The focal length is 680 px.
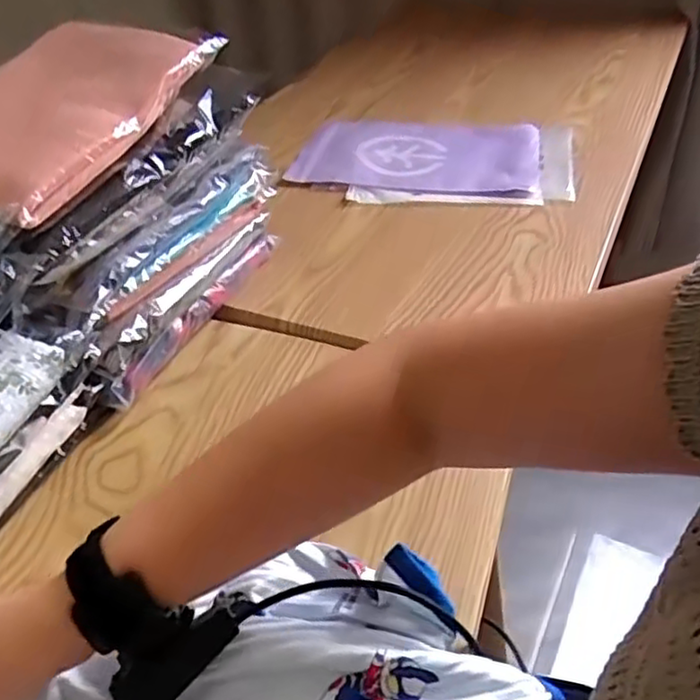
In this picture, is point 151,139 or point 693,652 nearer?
point 693,652

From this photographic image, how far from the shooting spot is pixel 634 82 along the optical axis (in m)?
1.189

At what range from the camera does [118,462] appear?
53.5cm

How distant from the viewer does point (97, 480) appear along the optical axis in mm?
522

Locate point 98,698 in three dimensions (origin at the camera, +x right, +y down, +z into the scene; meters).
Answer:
(-0.142, 0.197, 0.386)

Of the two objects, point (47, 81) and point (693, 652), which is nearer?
point (693, 652)

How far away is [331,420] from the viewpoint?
1.142ft

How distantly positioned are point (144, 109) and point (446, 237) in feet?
1.189

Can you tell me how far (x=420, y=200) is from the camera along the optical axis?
0.839 m

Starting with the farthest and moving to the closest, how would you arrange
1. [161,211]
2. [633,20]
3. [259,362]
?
[633,20], [259,362], [161,211]

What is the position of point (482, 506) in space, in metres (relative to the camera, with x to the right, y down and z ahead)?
(0.092, 0.109, 0.478)

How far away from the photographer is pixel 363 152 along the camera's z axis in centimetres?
93.3

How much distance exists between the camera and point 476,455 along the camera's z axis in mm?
358

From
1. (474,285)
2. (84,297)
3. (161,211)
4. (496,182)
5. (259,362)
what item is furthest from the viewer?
(496,182)

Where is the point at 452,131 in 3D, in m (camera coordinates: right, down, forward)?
(0.148, -0.316, 0.988)

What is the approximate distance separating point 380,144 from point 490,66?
489mm

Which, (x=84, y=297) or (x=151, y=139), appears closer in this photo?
(x=84, y=297)

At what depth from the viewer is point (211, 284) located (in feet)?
2.156

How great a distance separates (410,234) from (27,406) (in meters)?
0.462

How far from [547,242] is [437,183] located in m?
0.180

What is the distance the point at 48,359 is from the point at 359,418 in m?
0.246

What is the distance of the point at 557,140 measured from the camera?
3.140ft

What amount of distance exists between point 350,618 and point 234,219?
16.19 inches
